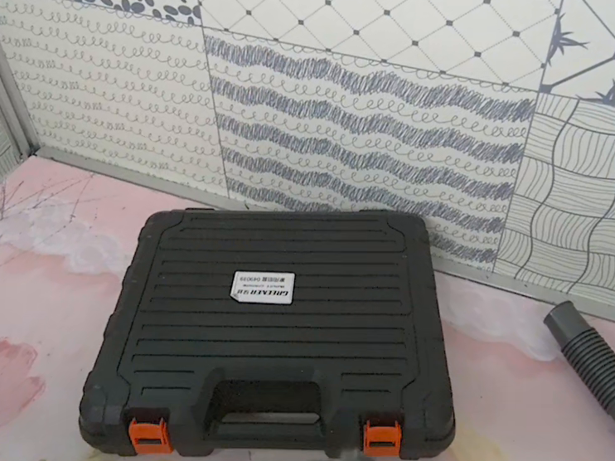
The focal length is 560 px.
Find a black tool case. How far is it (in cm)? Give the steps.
Location: (310, 362)
Endpoints: (105, 331), (442, 335)
Apparent size = sqrt((442 - 105)**2 + (335 - 331)**2) = 337 px
True size ~ 35.9 cm
Depth = focal length * true size / apparent size = 560 * 35.9 / 337 = 59.7 cm
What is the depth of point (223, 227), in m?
0.707
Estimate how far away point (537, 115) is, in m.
0.612
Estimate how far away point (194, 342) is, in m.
0.586
